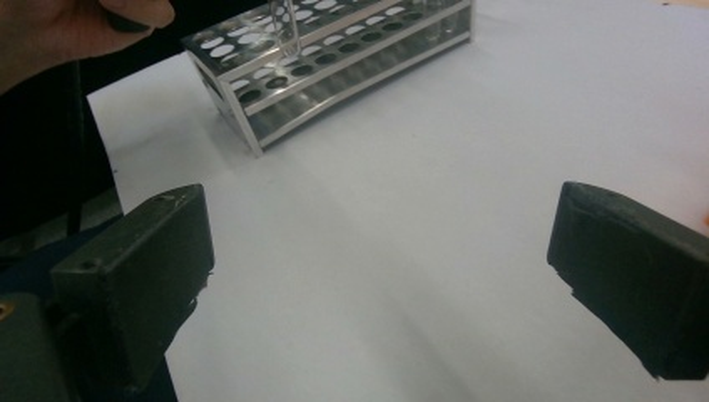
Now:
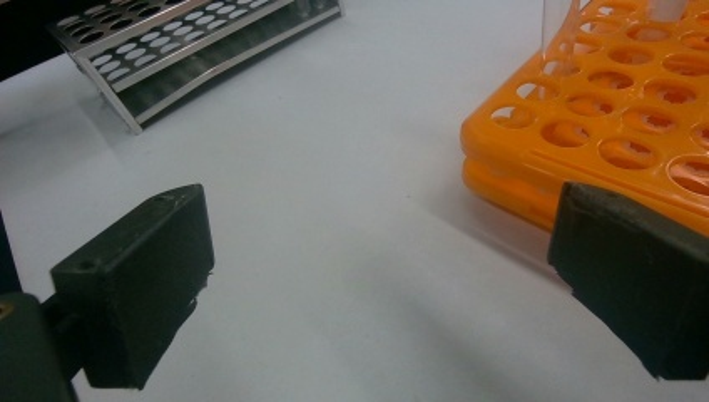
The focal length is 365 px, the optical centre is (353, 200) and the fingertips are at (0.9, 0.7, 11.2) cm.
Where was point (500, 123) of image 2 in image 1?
out of view
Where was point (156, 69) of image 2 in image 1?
[284, 95]
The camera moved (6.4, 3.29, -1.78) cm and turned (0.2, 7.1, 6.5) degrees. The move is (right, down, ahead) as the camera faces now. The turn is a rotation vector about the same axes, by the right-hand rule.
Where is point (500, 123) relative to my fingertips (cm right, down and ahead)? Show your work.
Same point in image 1: out of view, so can't triangulate
Estimated depth ≈ 15.9 cm
Right of the camera = (x − centre x) × depth / focal length = (500 − 353) × 15.9 / 365 = 6.4 cm
Down from the camera = (y − centre y) × depth / focal length = (123 − 200) × 15.9 / 365 = -3.4 cm
Offset = (right, down, depth) − fingertips = (6.4, -3.4, 15.9) − (0.9, 0.7, 11.2) = (5.5, -4.1, 4.7) cm
Is that point where the fingertips would close? no
